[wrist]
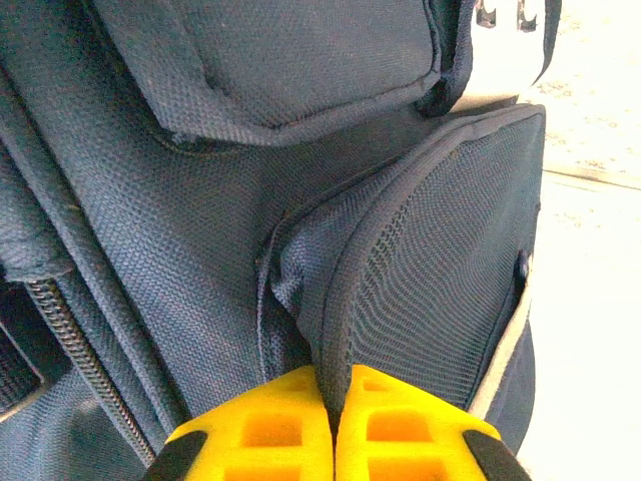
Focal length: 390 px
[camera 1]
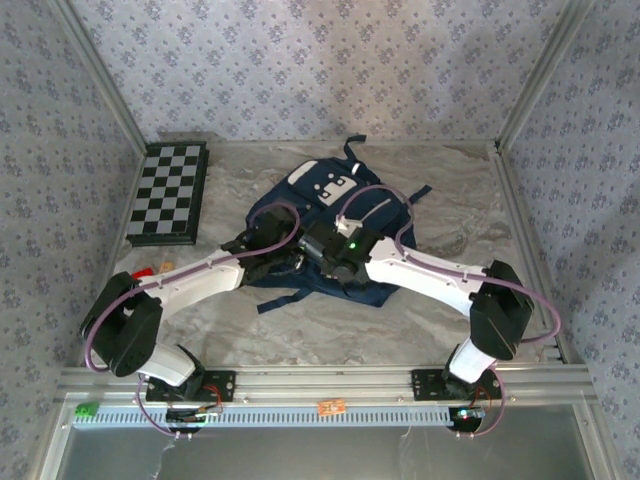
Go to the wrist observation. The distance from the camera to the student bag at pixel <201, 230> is 8.7 cm.
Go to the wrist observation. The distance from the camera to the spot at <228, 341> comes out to 9.5 cm.
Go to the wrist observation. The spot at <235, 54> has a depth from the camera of 7.6 cm.
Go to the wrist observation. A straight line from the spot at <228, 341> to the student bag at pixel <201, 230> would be 2.8 cm long.
